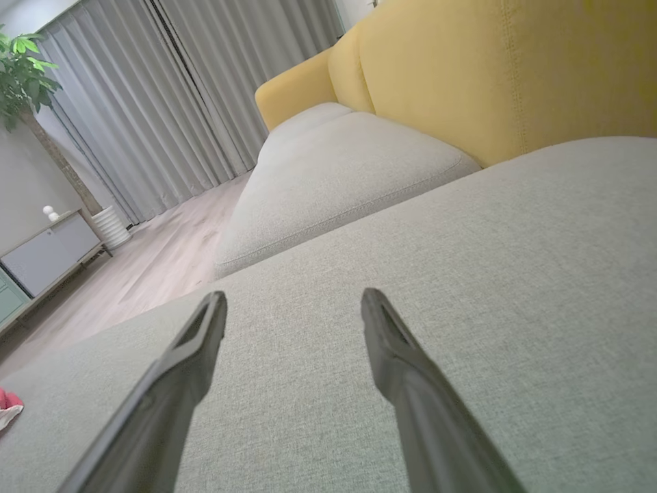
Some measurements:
Relative to the camera, the point at x=207, y=57 sits at a depth of 3.26 m.
Looking through the camera, the potted plant at pixel x=5, y=72 is about 2.34 m away.
Along the camera's viewing axis, the point at x=189, y=74 is 3.30 m out.
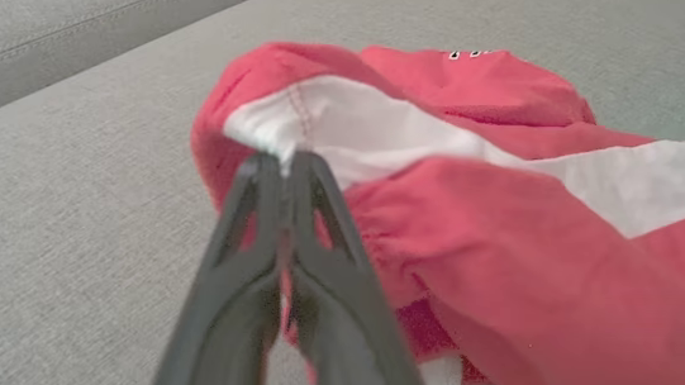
Relative to the camera, the point at x=57, y=327 sits at a depth of 0.23 m.
Looking through the camera, the point at x=426, y=141 is about 0.13 m away.
Along the camera's viewing axis, the point at x=69, y=366 is 0.22 m out.
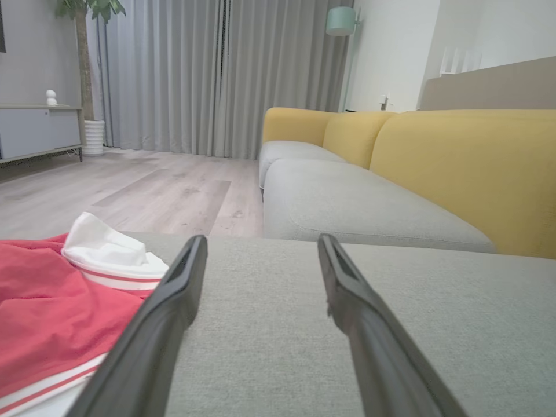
Relative to the camera, the point at x=496, y=138 sits at a depth of 0.85 m.
Looking through the camera, the point at x=427, y=301 is about 0.34 m away.
Along the camera's viewing axis, the point at x=403, y=118 is 1.47 m out.
